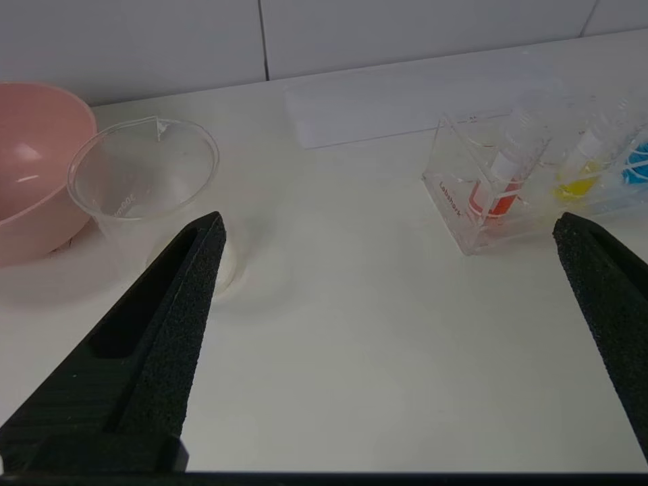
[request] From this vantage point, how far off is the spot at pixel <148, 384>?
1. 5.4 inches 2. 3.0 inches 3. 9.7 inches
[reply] 2. 3.0 inches
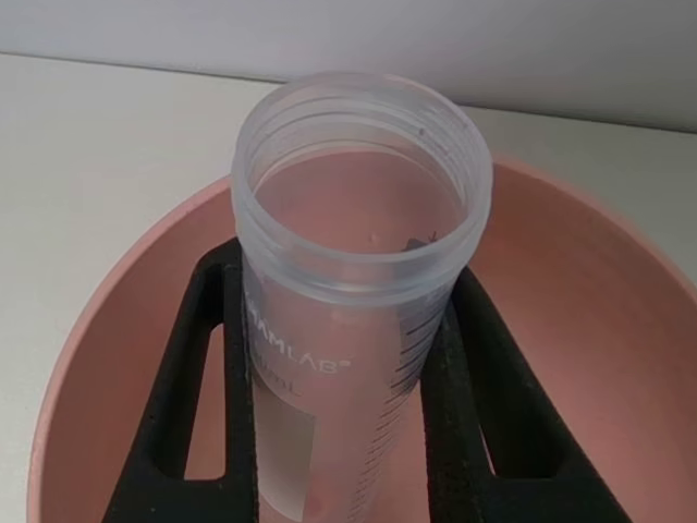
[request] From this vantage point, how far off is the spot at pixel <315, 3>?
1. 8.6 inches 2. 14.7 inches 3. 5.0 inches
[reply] 1. 8.6 inches
